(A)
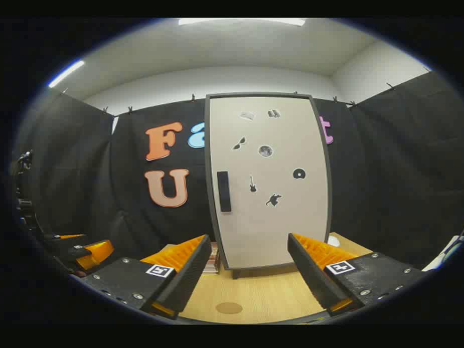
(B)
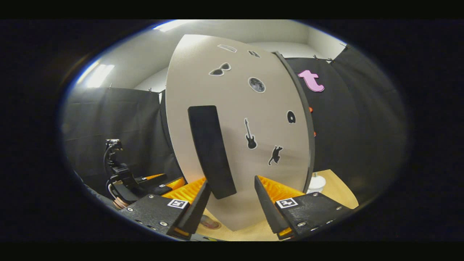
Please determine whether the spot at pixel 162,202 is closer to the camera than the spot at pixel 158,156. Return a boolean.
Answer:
True
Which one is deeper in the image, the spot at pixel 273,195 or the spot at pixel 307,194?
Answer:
Farther: the spot at pixel 273,195
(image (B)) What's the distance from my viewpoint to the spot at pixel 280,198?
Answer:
The depth is 8.2 cm.
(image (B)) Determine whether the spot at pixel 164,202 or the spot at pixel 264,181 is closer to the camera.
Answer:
It's the spot at pixel 164,202.
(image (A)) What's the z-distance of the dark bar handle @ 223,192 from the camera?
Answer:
Around 45.4 cm.
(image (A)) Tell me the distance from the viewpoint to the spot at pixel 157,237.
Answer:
Roughly 101.4 cm.
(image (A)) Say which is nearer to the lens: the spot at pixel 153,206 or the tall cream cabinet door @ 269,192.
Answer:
The tall cream cabinet door @ 269,192, it seems.
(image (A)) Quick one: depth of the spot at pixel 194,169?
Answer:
Its depth is about 104.7 cm.
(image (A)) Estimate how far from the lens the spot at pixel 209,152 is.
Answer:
46.7 cm from the camera.
